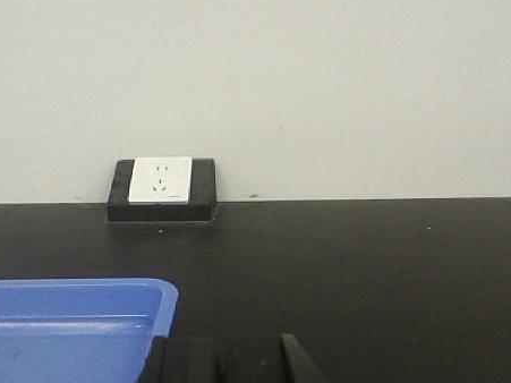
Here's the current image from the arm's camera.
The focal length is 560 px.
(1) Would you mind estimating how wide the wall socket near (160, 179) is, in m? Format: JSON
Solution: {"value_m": 0.086}
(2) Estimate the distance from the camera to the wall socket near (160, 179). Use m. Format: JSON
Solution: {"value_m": 0.802}
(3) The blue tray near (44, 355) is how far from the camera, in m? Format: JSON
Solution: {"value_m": 0.469}
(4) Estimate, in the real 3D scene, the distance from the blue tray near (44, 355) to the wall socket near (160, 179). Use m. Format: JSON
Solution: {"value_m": 0.382}
